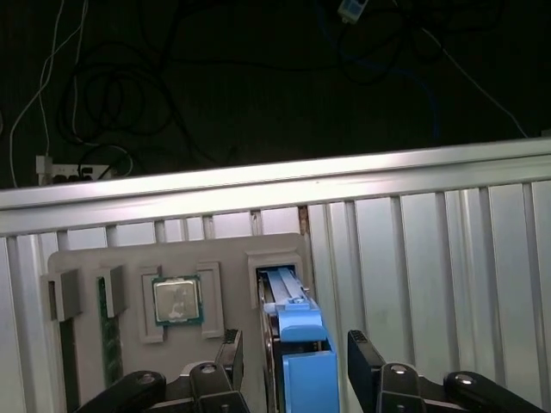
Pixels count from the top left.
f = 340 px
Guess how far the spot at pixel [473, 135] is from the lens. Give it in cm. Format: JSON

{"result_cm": 114.1}

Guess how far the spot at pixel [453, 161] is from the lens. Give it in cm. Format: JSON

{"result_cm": 28.9}

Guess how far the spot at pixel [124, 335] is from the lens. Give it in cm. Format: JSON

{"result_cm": 26.8}

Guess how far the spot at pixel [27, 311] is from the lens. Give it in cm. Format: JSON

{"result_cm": 27.5}

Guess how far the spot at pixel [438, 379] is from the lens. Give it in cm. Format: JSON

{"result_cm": 29.3}

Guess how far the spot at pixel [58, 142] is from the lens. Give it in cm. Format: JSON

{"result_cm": 108.7}

